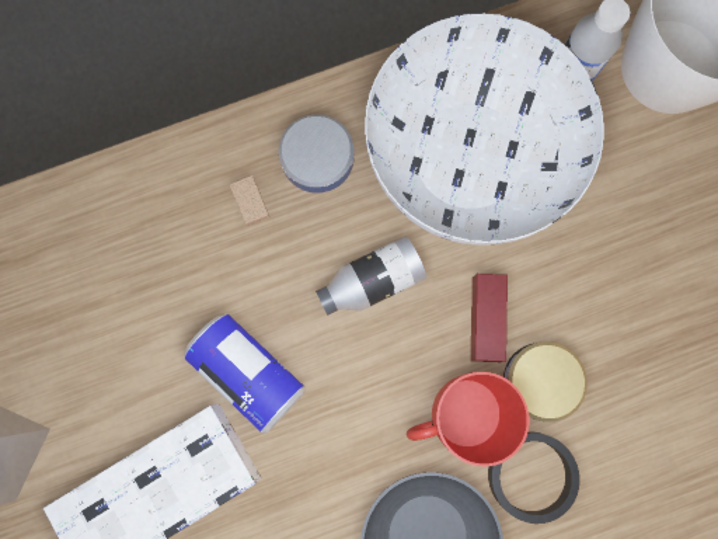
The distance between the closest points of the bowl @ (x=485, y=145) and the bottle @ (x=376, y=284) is 0.8 inches.
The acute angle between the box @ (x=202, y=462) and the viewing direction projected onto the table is 59 deg.
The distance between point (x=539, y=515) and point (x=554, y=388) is 5.3 inches.
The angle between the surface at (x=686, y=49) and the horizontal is 0 deg.
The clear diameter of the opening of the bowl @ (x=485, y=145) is 9.5 inches.
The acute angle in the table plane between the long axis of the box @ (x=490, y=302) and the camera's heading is 3 deg.
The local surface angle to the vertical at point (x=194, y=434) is 90 deg.
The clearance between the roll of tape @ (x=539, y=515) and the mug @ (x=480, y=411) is 0.3 inches.
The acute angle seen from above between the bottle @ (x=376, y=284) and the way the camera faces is 64 deg.
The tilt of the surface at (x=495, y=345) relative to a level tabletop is 0 deg.
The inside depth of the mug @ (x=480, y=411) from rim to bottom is 4.0 inches.
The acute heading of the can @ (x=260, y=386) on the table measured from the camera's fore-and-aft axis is 47 deg.
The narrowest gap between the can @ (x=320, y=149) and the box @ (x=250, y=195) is 1.4 inches.
